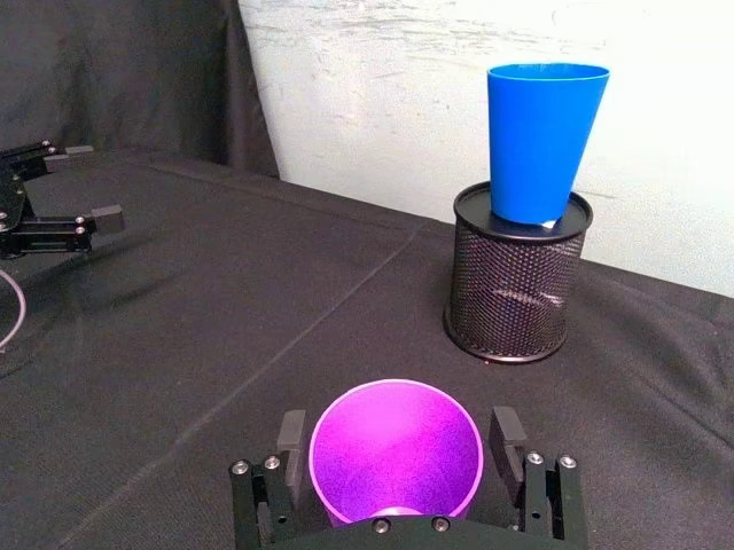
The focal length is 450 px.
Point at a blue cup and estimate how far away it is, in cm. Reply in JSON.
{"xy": [541, 140], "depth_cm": 23.4}
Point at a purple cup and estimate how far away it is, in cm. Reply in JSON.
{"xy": [398, 450], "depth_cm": 17.6}
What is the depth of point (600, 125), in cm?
58.2
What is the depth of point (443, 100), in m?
0.70
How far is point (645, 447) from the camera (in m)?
0.25
